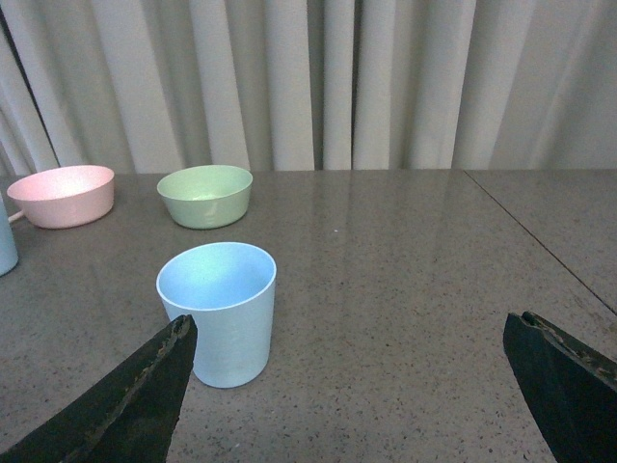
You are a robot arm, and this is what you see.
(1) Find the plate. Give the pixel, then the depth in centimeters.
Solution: I can't see the plate here.
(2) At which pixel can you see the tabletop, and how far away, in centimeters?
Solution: (540, 242), 44.0 cm
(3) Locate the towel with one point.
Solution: I can't spot any towel.
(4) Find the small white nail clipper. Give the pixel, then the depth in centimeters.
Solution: I don't see a small white nail clipper.
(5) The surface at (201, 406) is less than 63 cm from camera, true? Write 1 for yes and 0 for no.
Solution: 1
